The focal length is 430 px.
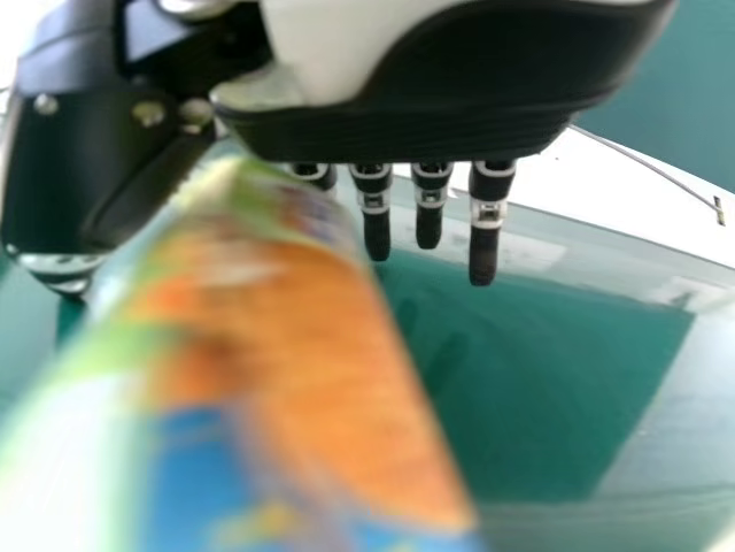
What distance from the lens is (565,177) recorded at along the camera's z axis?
1.478 feet

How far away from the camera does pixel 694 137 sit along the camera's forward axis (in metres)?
0.514

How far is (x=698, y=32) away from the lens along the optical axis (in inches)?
17.62

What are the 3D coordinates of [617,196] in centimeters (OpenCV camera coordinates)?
(26.4, -9.3, 46.4)

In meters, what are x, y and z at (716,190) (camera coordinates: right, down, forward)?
(0.480, -0.127, 0.529)

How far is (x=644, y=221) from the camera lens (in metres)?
0.465

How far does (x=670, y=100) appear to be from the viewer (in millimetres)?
492

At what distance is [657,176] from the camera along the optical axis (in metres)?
0.496

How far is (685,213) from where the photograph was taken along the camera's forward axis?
486 mm

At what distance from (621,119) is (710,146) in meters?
0.166

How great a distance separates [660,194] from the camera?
0.485 m

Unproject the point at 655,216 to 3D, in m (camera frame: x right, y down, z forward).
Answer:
(0.321, -0.072, 0.471)

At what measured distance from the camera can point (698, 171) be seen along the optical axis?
0.536m
